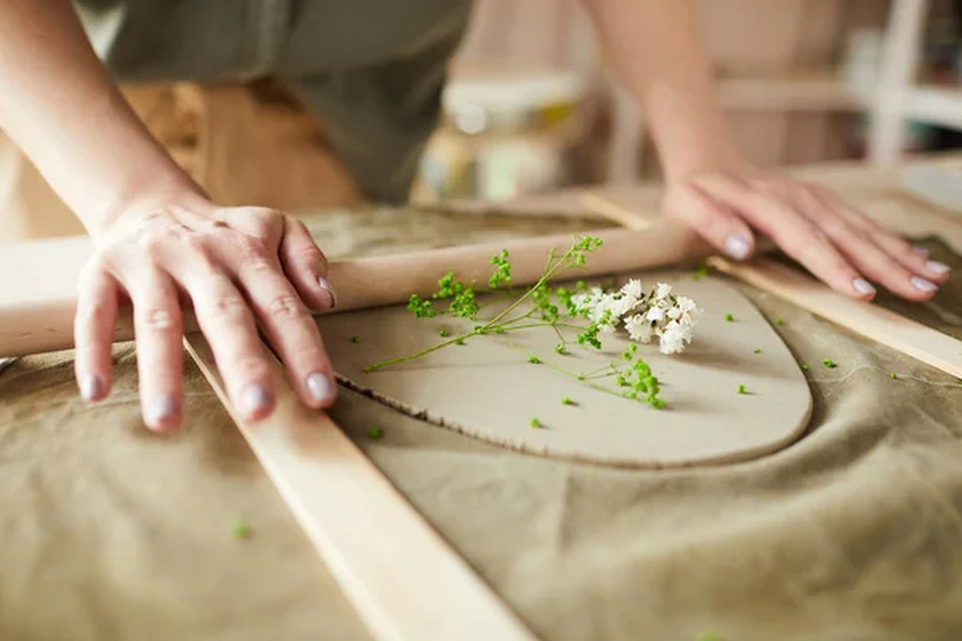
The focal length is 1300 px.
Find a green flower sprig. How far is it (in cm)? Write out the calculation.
Position in the image: (537, 316)
Endpoints: (412, 297), (650, 367)
Apparent size = sqrt((650 - 412)**2 + (367 - 297)**2) = 248 px
Actual size ~ 11.1 cm
Distance = focal length * actual size / apparent size = 1300 * 11.1 / 248 = 58.2 cm
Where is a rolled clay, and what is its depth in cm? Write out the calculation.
Position in the image: (592, 417)
Endpoints: (337, 369), (808, 398)
Apparent size = sqrt((808 - 337)**2 + (398 - 369)**2) = 472 px
Actual size ~ 19.0 cm
Distance = focal length * actual size / apparent size = 1300 * 19.0 / 472 = 52.3 cm
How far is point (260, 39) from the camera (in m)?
0.751
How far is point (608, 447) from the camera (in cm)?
49.0
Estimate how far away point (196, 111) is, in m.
0.807
